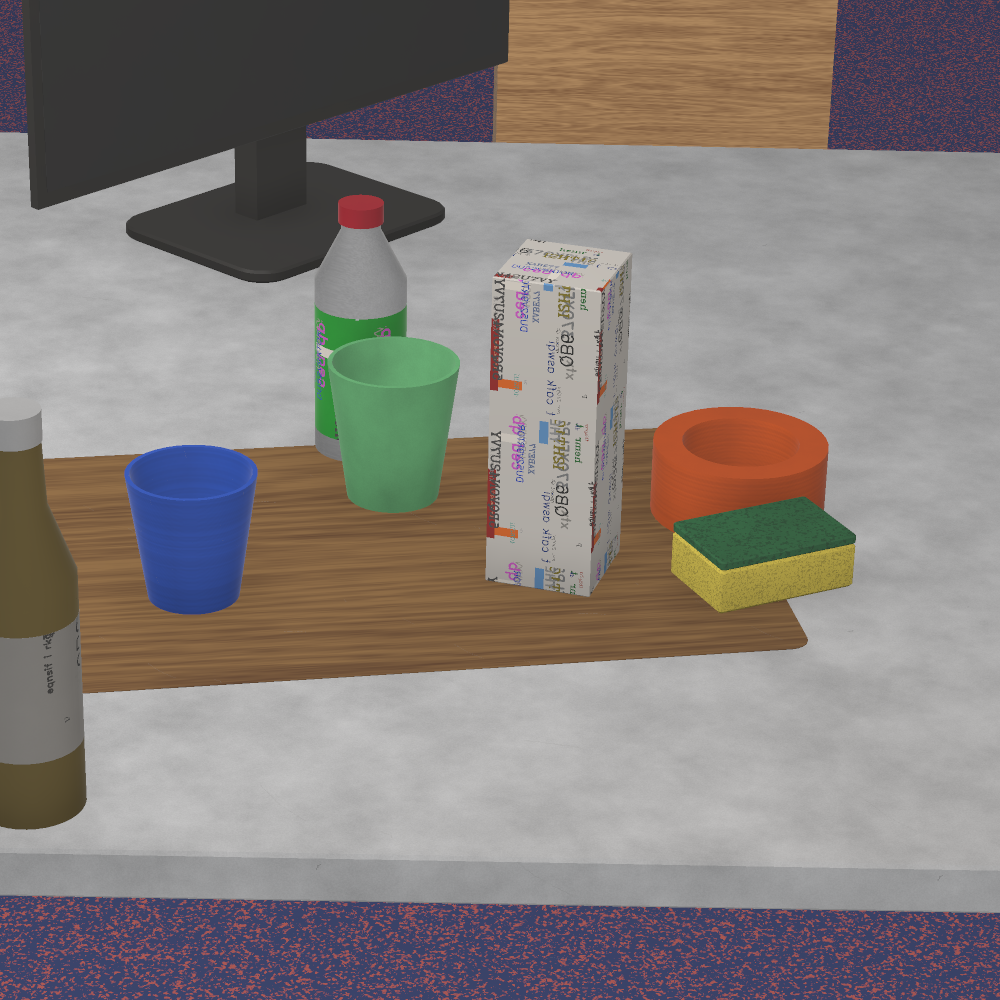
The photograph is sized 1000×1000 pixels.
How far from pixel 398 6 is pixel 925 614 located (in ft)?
2.736

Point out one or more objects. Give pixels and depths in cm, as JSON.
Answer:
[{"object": "sponge", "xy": [763, 554], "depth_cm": 188.6}]

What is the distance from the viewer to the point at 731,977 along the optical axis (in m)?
2.953

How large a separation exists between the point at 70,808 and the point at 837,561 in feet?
1.715

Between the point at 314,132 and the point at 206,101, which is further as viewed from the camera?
the point at 314,132

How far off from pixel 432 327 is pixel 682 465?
0.381 m

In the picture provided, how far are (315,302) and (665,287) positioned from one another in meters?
0.413

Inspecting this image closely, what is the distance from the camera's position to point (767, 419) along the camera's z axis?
203.9cm

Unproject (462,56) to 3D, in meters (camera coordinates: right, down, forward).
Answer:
(-0.031, -0.368, 2.575)

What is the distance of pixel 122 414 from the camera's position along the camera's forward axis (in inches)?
84.32

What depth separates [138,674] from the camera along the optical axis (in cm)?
180.6

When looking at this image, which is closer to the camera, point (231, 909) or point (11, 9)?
point (231, 909)

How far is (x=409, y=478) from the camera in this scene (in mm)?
1997

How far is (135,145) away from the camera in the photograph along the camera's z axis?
7.629 feet

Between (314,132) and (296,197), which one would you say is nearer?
(296,197)

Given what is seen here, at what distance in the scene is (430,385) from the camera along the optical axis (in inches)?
77.36

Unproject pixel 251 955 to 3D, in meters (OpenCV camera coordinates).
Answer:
(-0.238, 0.436, 2.968)

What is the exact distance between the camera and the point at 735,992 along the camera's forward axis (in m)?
2.930
